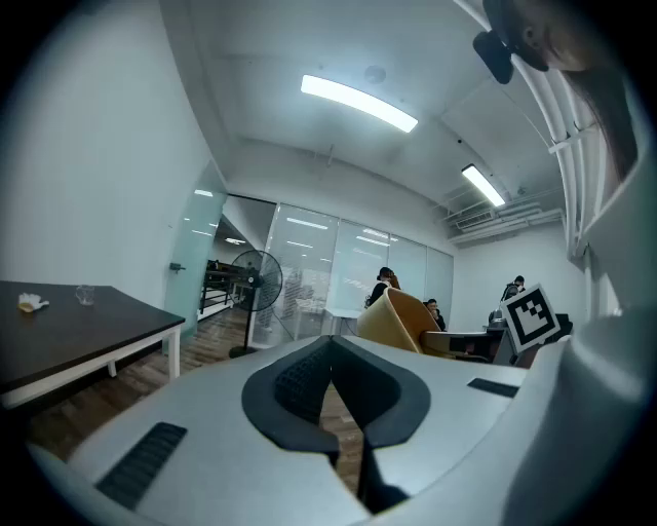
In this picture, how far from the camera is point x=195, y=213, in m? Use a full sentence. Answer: Point x=195, y=213 appears at a camera distance of 1.778 m.
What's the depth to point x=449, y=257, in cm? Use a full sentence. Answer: The distance between the lens and point x=449, y=257 is 404.1 cm.
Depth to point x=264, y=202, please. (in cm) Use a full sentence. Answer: The camera sees point x=264, y=202 at a depth of 283.8 cm.
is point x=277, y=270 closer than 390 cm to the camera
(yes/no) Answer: Yes
